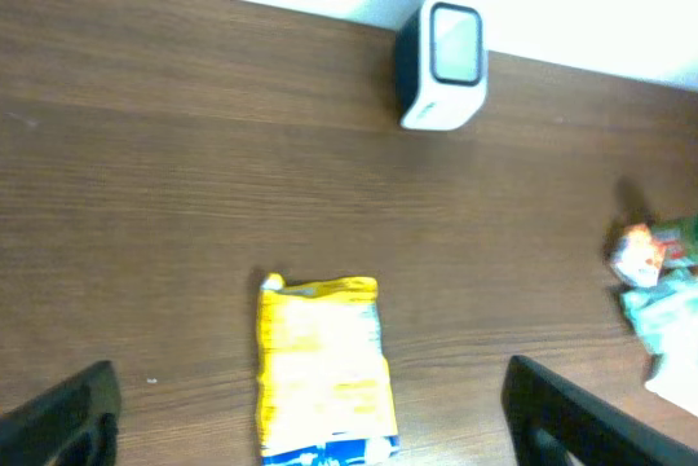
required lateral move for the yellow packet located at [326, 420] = Right
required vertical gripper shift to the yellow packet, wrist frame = 0.242 m down
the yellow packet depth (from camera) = 0.374 m
